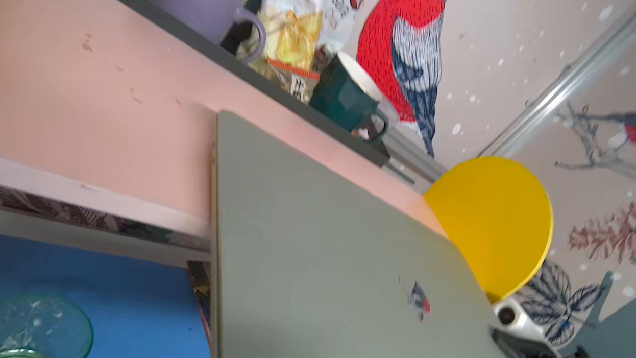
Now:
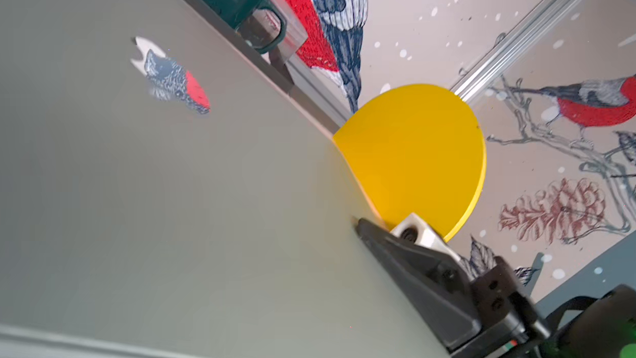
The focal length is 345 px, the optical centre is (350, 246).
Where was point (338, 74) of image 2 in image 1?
[416, 123]
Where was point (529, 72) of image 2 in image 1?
[595, 98]
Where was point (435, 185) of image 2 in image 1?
[511, 241]
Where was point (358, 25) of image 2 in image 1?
[433, 85]
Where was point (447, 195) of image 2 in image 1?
[521, 250]
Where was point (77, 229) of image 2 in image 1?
out of view
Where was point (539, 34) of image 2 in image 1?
[605, 62]
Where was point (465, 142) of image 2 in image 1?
[535, 208]
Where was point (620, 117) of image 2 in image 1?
out of view
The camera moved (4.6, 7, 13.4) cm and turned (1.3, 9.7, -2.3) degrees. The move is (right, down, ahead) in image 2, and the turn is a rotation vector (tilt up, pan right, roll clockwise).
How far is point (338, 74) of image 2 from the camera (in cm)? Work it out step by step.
Same point in image 1: (416, 123)
Lens distortion: small, but non-square pixels can throw off triangulation
Depth ~ 64.1 cm
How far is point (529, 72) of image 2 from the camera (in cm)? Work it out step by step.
Same point in image 1: (595, 98)
Lens distortion: small, but non-square pixels can throw off triangulation
Depth ~ 70.3 cm
